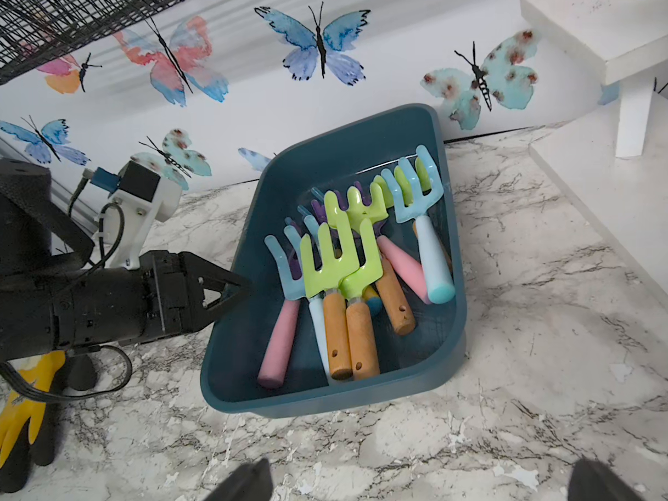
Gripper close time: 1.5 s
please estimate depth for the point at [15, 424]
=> 51.8cm
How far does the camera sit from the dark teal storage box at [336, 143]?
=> 51.8cm
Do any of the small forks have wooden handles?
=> Yes, some of them have wooden handles.
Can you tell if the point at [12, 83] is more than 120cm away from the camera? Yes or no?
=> no
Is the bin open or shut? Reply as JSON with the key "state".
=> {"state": "open"}
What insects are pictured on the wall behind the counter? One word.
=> Butterflies
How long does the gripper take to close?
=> The gripper takes 1.5 s to close.
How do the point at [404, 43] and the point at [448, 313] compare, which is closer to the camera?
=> the point at [448, 313]
